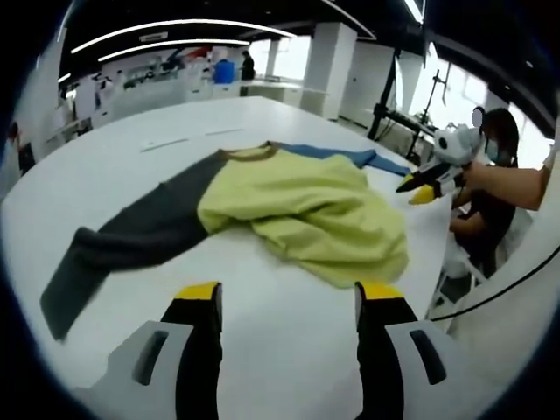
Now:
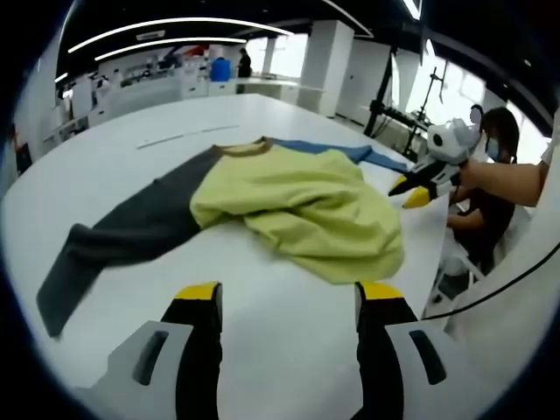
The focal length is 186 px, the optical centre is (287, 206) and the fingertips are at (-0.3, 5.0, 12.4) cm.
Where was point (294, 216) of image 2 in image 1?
[301, 221]
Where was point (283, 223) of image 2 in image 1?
[290, 229]
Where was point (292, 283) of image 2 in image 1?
[298, 288]
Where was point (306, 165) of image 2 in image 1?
[312, 171]
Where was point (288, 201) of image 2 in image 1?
[295, 207]
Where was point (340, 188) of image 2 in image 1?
[346, 194]
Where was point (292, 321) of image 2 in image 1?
[298, 324]
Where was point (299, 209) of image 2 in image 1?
[306, 215]
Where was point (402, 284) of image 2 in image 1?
[405, 287]
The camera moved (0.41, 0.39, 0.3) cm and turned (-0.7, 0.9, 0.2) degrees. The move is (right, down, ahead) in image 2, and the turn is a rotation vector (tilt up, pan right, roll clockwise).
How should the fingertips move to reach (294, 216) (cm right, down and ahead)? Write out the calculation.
In image 1: (301, 221)
Lens distortion: small
Without the rotation = (301, 221) rotated by (0.7, -0.9, -0.2) degrees = (298, 219)
Shift in x = 298 − 294 = 4 px, too small to triangulate
Depth ≈ 19.6 cm
Right of the camera = (x − centre x) × depth ÷ focal length = (294 − 287) × 19.6 ÷ 186 = 0.7 cm
Down from the camera = (y − centre y) × depth ÷ focal length = (216 − 206) × 19.6 ÷ 186 = 1.1 cm
From the fingertips = (right, down, depth) − fingertips = (0.7, 1.1, 19.6) − (-0.3, 5.0, 12.4) = (1.0, -3.9, 7.2) cm
Between the fingers? no
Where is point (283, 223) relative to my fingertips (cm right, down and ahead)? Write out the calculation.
In image 1: (290, 229)
Lens distortion: small
Without the rotation = (290, 229) rotated by (0.7, -0.9, -0.2) degrees = (287, 227)
Shift in x = 287 − 283 = 4 px, too small to triangulate
Depth ≈ 19.1 cm
Right of the camera = (x − centre x) × depth ÷ focal length = (283 − 287) × 19.1 ÷ 186 = -0.4 cm
Down from the camera = (y − centre y) × depth ÷ focal length = (223 − 206) × 19.1 ÷ 186 = 1.7 cm
From the fingertips = (right, down, depth) − fingertips = (-0.4, 1.7, 19.1) − (-0.3, 5.0, 12.4) = (-0.1, -3.3, 6.7) cm
Between the fingers? no
